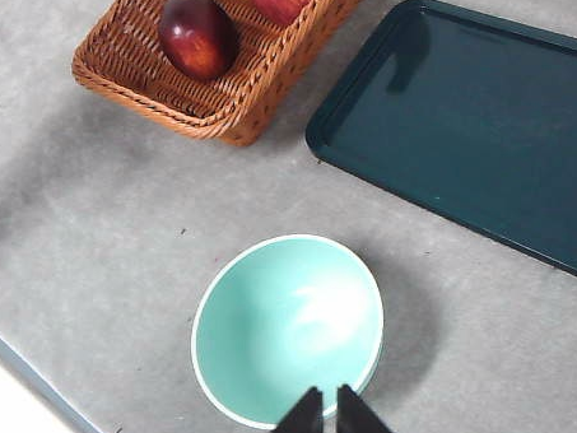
How much space is there between your fingertips and the dark green tray near x=569, y=148 in cm? Format: JSON
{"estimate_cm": 32.7}
Estimate how much forward motion is left before the fingertips come level with the pale green bowl near x=289, y=316. Report lengths in cm. Format: JSON
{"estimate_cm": 25.7}
Checking alignment with the pale green bowl near x=289, y=316: does the arm go left or right? Format: JSON
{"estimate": "left"}
